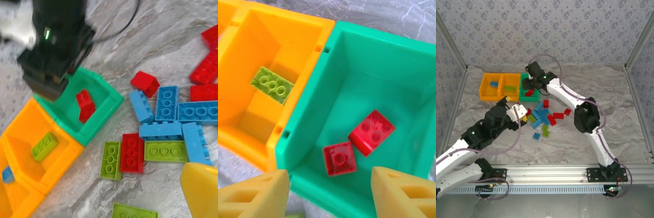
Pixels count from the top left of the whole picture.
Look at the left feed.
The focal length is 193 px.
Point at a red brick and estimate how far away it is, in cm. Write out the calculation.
Location: (132, 152)
Edges: (132, 133), (132, 173)
Span in the image = 173 - 133 = 40 px
Actual span ≈ 6.5 cm
Distance = focal length × actual span / span in the image = 193 × 6.5 / 40 = 31.4 cm
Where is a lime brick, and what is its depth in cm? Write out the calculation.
Location: (110, 160)
Edges: (110, 178), (114, 141)
Span in the image = √((114 - 110)² + (178 - 141)²) = 37 px
Actual span ≈ 6.4 cm
Distance = focal length × actual span / span in the image = 193 × 6.4 / 37 = 33.4 cm
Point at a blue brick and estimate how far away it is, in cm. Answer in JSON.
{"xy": [8, 174], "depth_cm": 46.6}
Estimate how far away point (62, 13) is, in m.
0.181
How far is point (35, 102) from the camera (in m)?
0.445
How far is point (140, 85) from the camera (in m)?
0.356
